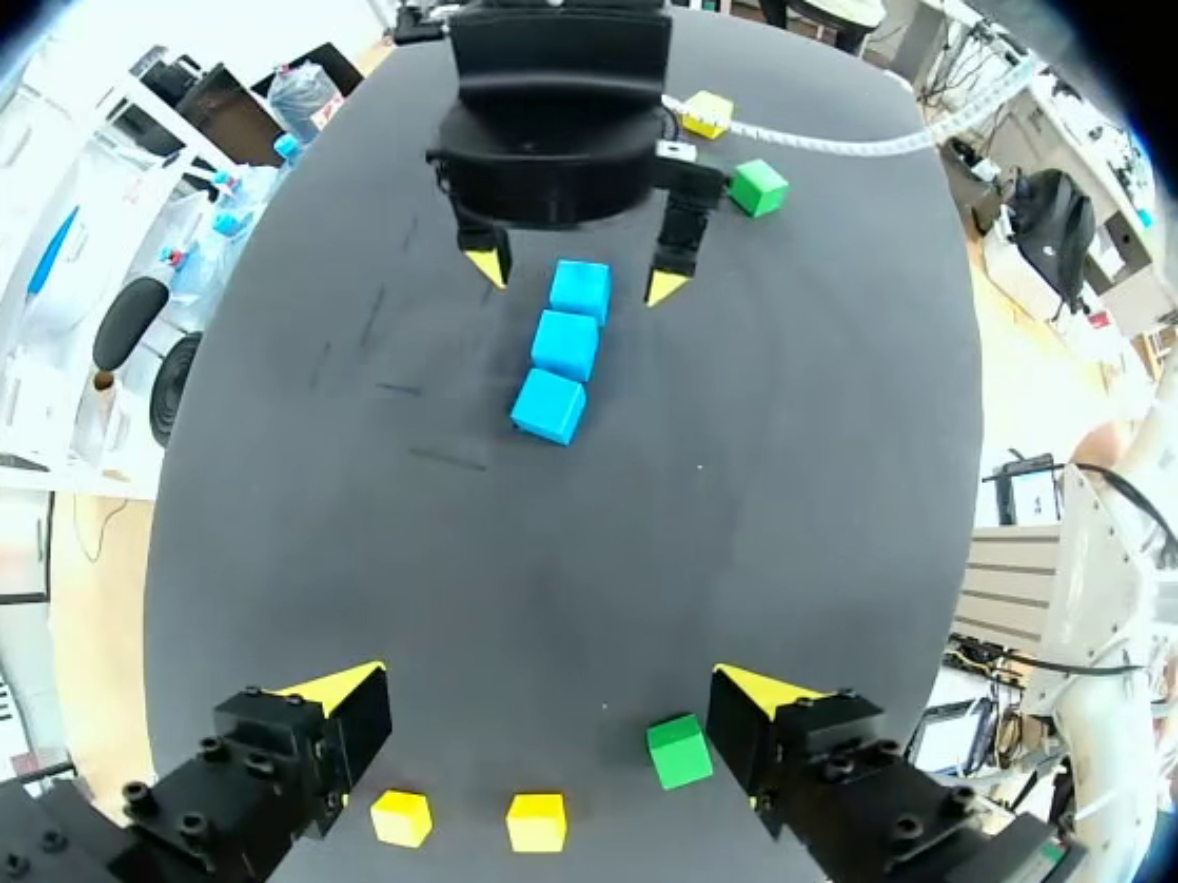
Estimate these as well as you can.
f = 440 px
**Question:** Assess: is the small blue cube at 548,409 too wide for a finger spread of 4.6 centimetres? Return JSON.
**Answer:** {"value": false}

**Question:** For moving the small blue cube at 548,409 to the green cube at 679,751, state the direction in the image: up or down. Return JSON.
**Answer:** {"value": "down"}

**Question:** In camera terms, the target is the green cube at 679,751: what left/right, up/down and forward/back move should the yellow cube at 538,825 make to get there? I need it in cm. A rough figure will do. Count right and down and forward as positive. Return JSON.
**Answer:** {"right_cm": 8, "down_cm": -5, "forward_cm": -1}

